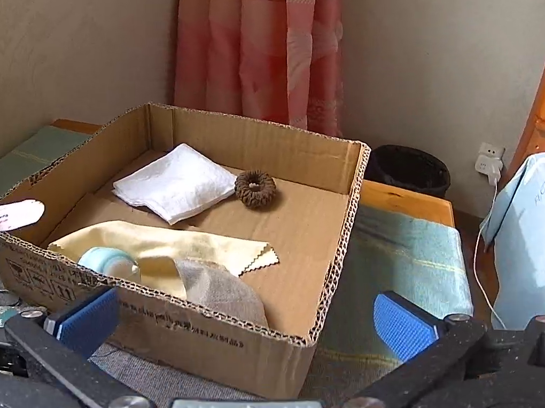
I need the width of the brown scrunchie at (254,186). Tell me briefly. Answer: 4.0 centimetres
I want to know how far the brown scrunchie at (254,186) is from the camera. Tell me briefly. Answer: It's roughly 39.0 centimetres from the lens.
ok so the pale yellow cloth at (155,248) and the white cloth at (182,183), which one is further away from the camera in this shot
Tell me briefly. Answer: It would be the white cloth.
